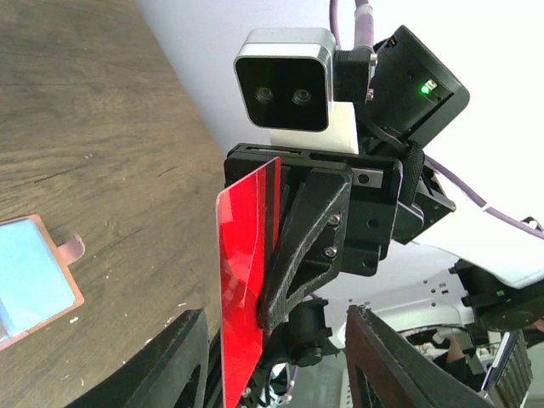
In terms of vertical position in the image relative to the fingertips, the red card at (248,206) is further up.
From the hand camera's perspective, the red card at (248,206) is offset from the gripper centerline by 2.7 centimeters up.
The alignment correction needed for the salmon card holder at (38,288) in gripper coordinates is 22.1 centimeters to the left and 12.6 centimeters down.
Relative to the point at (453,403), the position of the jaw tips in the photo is higher.
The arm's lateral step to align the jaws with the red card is 0.9 centimeters to the left.
